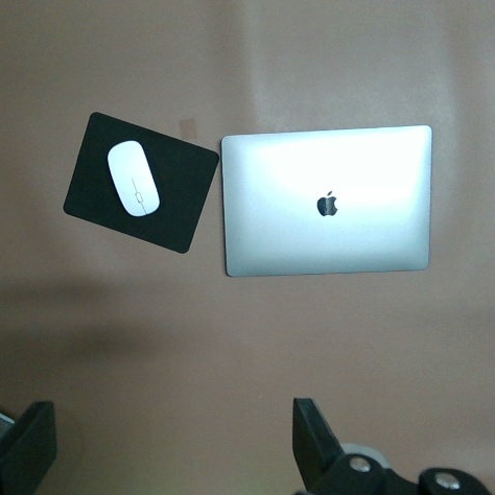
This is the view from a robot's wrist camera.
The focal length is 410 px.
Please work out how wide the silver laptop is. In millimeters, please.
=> About 208 millimeters, judging by the image.
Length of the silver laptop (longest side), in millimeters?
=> 303 millimeters, roughly.
